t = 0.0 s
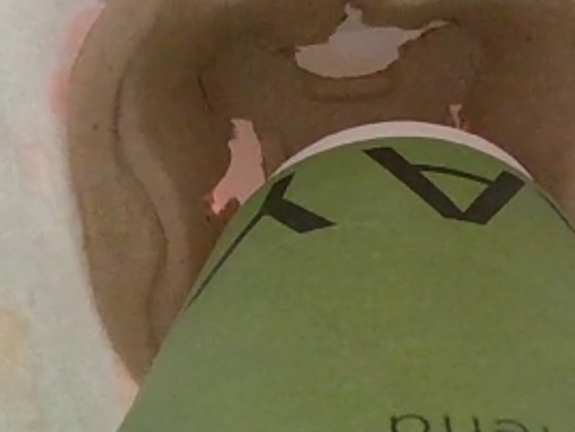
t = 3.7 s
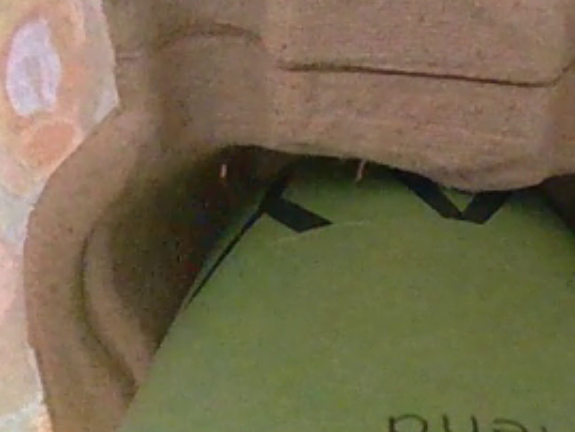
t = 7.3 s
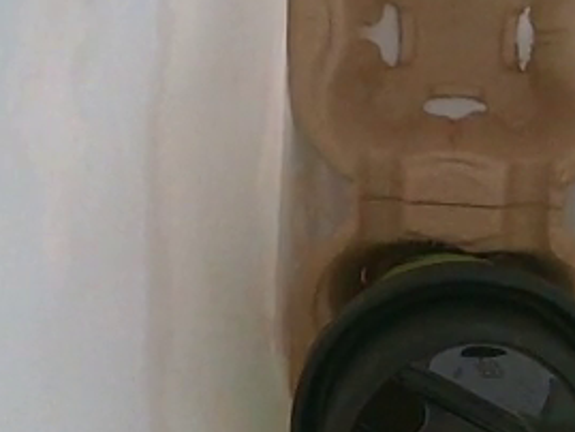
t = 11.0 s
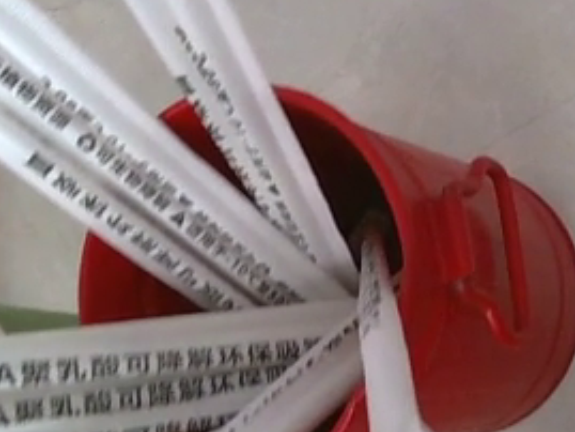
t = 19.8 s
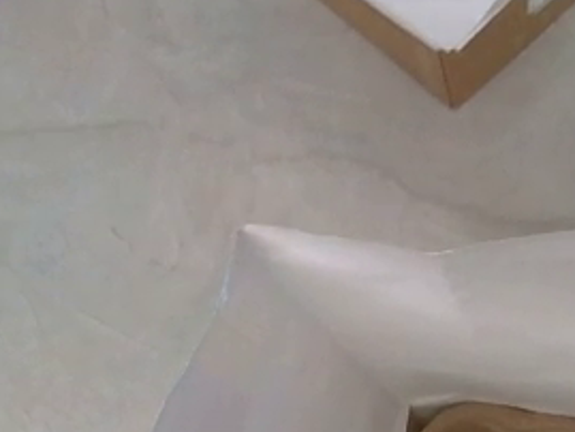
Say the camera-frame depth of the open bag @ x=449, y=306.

236 millimetres from the camera.

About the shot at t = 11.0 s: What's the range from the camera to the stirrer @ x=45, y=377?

The camera is 198 millimetres from the stirrer @ x=45, y=377.

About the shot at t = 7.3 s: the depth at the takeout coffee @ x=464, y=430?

195 millimetres, roughly.

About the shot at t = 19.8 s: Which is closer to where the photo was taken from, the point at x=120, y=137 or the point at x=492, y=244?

It looks like the point at x=492, y=244 is nearer.

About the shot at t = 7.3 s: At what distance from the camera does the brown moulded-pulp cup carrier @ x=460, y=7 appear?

The brown moulded-pulp cup carrier @ x=460, y=7 sits about 299 millimetres away.

